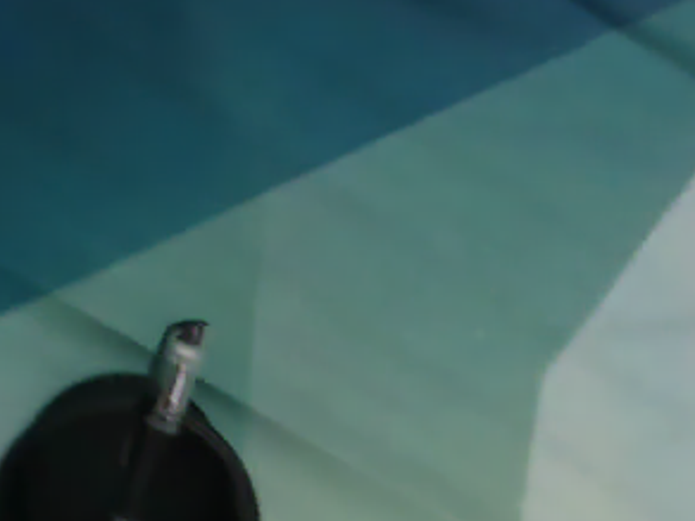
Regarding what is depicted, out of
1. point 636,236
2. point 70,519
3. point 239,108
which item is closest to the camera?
point 70,519

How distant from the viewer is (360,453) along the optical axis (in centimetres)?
42.8

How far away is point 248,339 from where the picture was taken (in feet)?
1.379

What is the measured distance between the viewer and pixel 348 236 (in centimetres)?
42.8

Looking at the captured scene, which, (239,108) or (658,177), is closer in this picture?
(239,108)

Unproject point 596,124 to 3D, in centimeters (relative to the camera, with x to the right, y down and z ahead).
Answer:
(9.6, -5.3, 44.6)

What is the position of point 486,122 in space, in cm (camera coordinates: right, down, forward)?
(5.4, -5.4, 43.8)

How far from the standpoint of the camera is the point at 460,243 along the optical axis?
43.6 centimetres

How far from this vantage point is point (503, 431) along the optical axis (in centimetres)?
43.9

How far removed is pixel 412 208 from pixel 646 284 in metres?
0.098

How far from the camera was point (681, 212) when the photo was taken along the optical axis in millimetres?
452

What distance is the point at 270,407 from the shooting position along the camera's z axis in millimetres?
422

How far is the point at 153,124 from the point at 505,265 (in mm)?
149

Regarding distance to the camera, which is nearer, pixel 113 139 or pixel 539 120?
pixel 113 139

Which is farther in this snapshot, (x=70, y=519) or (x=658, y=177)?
(x=658, y=177)

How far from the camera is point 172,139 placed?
415mm

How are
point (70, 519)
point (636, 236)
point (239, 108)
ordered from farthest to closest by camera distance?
point (636, 236) > point (239, 108) > point (70, 519)

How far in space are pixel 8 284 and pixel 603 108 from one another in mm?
243

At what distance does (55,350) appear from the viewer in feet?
1.332

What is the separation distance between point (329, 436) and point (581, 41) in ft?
0.601

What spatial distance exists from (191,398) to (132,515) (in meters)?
0.050

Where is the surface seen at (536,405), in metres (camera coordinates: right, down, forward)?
(0.075, 0.058, 0.441)

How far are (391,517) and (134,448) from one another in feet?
0.356
